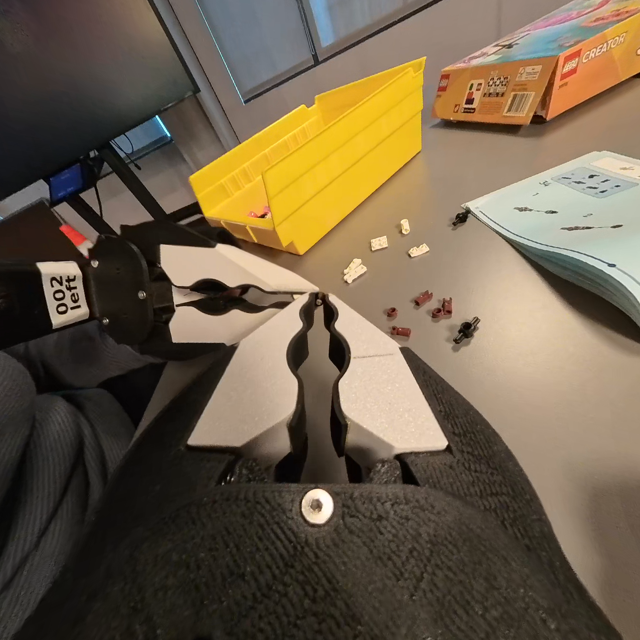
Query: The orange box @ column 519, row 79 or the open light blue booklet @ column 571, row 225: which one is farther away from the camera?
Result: orange box
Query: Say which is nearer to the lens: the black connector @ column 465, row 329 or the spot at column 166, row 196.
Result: black connector @ column 465, row 329
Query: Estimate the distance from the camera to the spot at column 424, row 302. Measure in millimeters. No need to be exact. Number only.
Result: 208
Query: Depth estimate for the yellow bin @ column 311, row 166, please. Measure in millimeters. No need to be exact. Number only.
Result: 278
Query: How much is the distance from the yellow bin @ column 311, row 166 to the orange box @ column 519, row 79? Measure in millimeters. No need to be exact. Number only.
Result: 274
